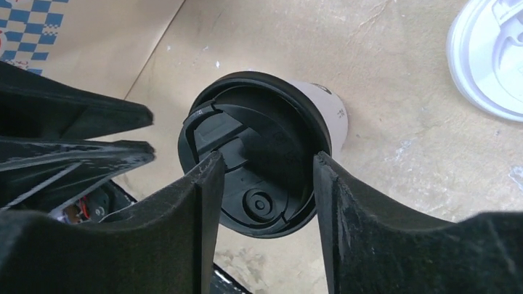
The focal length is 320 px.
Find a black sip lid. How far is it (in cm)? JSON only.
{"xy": [253, 120], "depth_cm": 14.9}
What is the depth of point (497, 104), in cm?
17.8
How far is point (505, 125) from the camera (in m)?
0.200
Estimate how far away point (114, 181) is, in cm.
46.0
